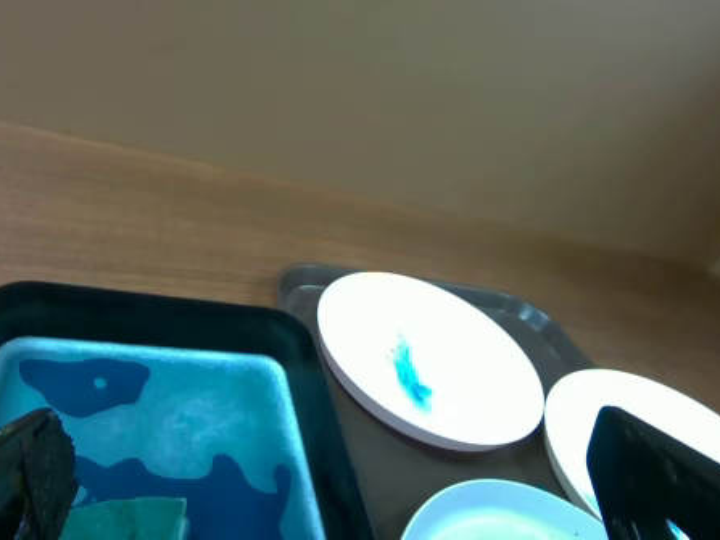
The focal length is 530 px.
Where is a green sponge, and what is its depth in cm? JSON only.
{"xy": [147, 518], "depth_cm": 23.9}
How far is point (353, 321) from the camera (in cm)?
41.4
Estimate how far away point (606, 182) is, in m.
0.778
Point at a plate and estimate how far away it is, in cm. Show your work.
Location: (430, 365)
Edge pixels: (321, 300), (534, 428)
Apparent size = sqrt((534 - 321)**2 + (428 - 300)**2) = 249 px
Physical size ~ 17.7 cm
Depth = focal length * physical size / apparent size = 530 * 17.7 / 249 = 37.7 cm
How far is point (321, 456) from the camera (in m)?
0.289
